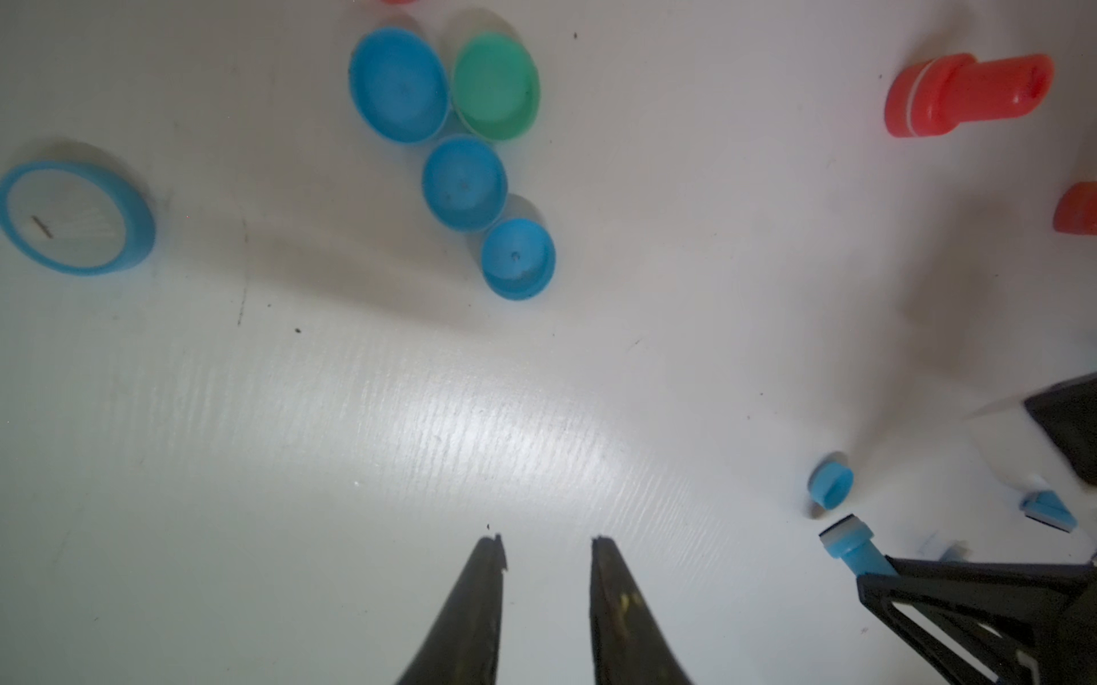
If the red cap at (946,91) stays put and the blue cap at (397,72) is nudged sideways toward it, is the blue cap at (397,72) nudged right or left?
Right

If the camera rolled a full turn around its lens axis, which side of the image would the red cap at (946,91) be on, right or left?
Right

